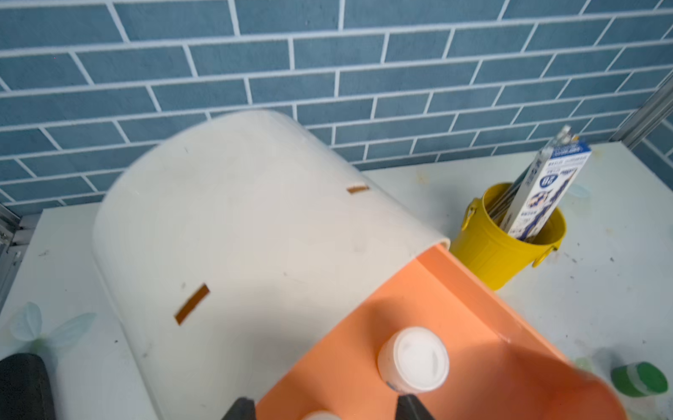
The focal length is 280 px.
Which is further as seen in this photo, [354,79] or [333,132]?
[333,132]

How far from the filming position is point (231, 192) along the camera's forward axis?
0.560 ft

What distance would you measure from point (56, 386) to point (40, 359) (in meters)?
0.036

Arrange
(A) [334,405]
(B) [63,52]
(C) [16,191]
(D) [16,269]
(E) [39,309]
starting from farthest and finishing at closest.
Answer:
1. (C) [16,191]
2. (D) [16,269]
3. (E) [39,309]
4. (B) [63,52]
5. (A) [334,405]

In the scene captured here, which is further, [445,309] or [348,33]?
[348,33]

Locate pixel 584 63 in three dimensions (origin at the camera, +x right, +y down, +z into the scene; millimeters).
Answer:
(401, -219, 503)

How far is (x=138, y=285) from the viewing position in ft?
0.509

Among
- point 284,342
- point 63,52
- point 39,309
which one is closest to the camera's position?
point 284,342

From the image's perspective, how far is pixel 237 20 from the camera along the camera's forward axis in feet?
1.145

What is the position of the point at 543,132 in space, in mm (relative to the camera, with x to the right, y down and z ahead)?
(416, -142, 608)

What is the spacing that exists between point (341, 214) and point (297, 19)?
11.67 inches

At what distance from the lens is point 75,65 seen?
343mm

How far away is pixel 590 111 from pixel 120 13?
2.546 feet

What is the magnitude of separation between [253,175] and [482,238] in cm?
30.4

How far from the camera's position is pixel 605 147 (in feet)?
2.079

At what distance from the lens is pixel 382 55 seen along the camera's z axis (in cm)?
41.7

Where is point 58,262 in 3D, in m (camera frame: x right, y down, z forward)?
(-0.417, 0.073, 0.403)

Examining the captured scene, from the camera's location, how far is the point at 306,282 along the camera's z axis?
134 mm

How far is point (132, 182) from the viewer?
0.603ft

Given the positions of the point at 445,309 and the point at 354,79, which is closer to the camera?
the point at 445,309

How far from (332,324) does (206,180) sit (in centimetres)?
11.7

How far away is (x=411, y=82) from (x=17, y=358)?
0.610m

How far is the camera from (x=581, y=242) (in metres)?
0.482
